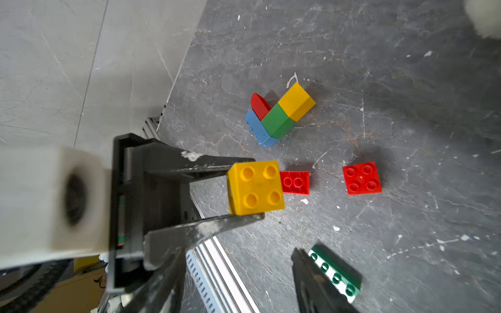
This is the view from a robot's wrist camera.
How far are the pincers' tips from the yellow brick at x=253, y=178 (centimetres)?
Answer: 4 cm
